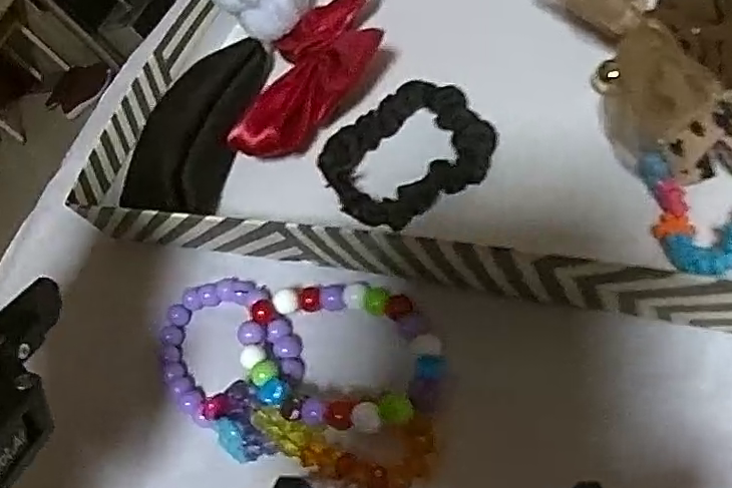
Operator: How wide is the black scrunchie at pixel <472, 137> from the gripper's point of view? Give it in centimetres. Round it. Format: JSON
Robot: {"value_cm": 6}
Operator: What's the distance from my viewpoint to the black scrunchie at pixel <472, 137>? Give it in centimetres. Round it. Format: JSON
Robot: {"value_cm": 21}
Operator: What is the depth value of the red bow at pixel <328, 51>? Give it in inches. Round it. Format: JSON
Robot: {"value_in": 10}
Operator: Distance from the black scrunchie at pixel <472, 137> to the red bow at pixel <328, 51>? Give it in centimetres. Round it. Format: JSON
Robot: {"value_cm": 9}
